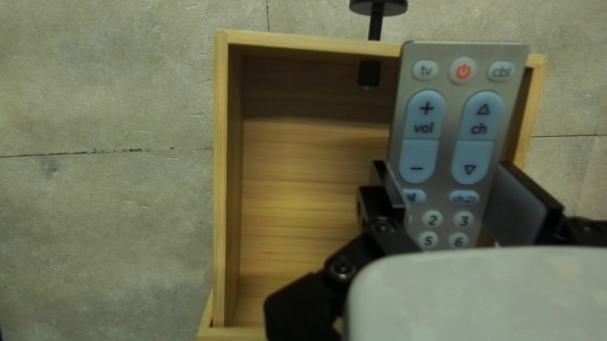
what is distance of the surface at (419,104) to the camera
13.6 cm
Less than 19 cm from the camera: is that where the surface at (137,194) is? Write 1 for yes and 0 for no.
0
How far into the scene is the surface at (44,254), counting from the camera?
33.7 cm
